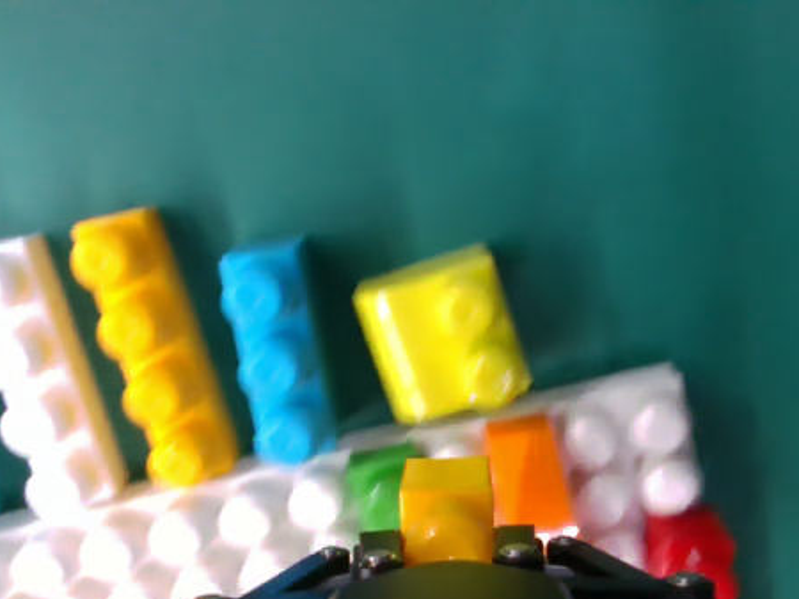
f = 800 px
**For the yellow brick located at 435,319, is its width over 20 cm?**
no

**How far is the yellow brick located at 435,319 from me, looking through this camera? Answer in a sentence.**
The yellow brick located at 435,319 sits about 34.7 cm away.

